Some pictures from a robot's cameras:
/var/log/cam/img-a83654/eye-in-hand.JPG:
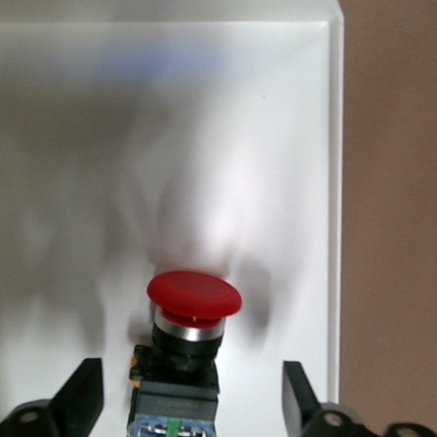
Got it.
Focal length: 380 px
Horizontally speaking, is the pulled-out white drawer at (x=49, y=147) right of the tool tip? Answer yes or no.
No
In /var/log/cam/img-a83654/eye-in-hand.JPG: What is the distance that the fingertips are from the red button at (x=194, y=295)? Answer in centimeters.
~4.0 cm
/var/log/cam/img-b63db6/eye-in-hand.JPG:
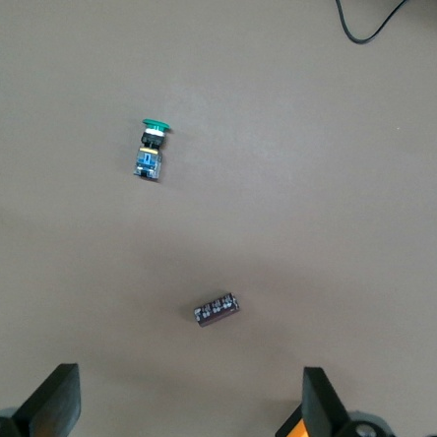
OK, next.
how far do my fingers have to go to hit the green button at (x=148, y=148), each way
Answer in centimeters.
8.1 cm to the left, 13.8 cm up, 37.0 cm forward
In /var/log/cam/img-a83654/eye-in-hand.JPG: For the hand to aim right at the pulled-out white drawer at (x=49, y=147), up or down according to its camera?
Up
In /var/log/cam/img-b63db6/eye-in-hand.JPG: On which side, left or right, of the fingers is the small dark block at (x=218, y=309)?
Right
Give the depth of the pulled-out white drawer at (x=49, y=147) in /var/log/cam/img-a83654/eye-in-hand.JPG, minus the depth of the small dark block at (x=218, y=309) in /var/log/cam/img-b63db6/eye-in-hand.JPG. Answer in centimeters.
-39.5 cm
